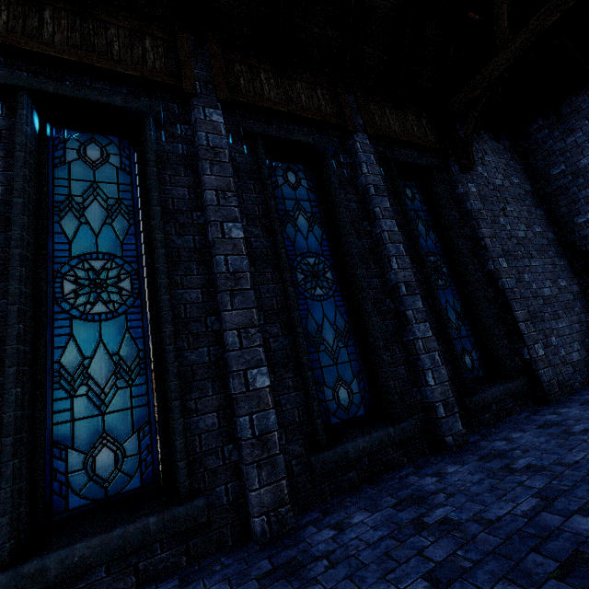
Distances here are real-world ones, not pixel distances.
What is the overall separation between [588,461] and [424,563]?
2.43 metres

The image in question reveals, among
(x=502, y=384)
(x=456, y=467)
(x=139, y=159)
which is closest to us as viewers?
(x=456, y=467)

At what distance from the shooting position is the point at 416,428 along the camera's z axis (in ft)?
14.0

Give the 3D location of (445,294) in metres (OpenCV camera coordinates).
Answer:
(3.17, -0.01, 6.16)

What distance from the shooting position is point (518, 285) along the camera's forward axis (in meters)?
6.62

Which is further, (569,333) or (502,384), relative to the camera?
(569,333)

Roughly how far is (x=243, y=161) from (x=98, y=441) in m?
4.21

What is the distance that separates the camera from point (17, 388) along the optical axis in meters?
2.69

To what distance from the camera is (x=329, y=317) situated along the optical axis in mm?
4746

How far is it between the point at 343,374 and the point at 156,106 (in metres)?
4.77

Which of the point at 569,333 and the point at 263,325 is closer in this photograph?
the point at 263,325

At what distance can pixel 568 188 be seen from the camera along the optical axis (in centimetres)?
809

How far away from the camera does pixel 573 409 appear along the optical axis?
507 cm

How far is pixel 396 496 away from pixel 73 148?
5.91m

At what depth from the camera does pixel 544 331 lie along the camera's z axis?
21.2ft

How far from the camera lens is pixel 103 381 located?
324 centimetres

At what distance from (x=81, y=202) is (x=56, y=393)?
7.60 feet

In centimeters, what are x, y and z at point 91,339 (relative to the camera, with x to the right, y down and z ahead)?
(-229, 50, 332)

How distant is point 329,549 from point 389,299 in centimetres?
357

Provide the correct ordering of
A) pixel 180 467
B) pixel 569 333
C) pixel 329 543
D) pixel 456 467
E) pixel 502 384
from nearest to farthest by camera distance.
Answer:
pixel 329 543 < pixel 180 467 < pixel 456 467 < pixel 502 384 < pixel 569 333

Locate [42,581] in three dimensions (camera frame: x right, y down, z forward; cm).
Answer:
(-199, 226, 232)

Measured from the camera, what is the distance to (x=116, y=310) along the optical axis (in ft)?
11.5

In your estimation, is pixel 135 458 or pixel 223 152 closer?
pixel 135 458
